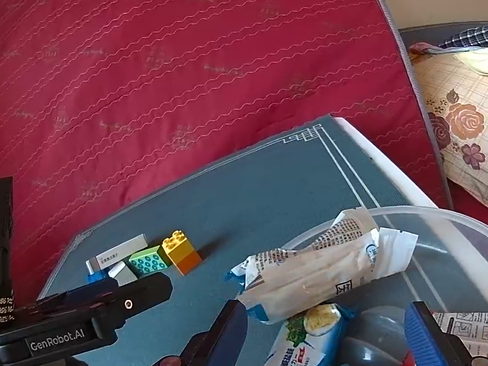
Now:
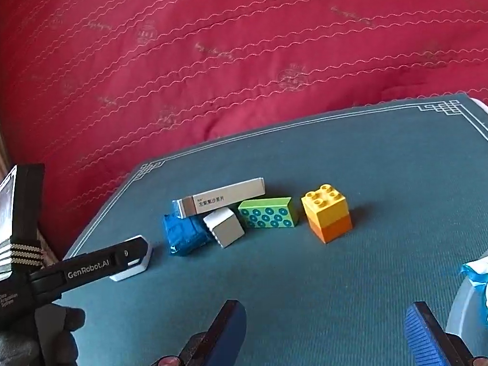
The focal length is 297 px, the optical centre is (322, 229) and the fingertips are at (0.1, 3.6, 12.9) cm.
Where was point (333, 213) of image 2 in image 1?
[181, 252]
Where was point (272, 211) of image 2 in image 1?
[149, 258]
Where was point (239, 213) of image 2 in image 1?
[130, 264]
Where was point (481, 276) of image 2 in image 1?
[240, 277]
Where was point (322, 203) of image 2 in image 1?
[171, 245]
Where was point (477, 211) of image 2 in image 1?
[297, 223]
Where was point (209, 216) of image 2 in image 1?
[111, 270]
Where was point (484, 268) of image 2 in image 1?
[239, 271]
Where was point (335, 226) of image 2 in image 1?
[186, 261]
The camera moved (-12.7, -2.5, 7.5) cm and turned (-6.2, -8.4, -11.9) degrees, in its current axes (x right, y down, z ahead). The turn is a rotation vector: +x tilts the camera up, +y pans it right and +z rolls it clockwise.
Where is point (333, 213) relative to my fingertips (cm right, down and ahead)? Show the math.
In image 1: (181, 252)
Lens distortion: too large to triangulate
Estimated depth ≈ 26.9 cm
Right of the camera = (x - centre x) · depth / focal length = (333 - 322) · 26.9 / 297 = 1.0 cm
Down from the camera = (y - centre y) · depth / focal length = (213 - 229) · 26.9 / 297 = -1.4 cm
From the fingertips = (right, down, depth) - fingertips = (1.0, -1.4, 26.9) - (0.1, 3.6, 12.9) = (0.9, -5.0, 14.0) cm
Between the fingers? no
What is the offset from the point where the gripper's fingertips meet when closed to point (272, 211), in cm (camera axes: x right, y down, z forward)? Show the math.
In image 1: (149, 258)
Lens distortion: too large to triangulate
Estimated depth ≈ 30.4 cm
Right of the camera ≈ -5.3 cm
Down from the camera ≈ -1.8 cm
From the fingertips = (right, down, depth) - fingertips = (-5.3, -1.8, 30.4) - (0.1, 3.6, 12.9) = (-5.4, -5.4, 17.5) cm
Between the fingers? no
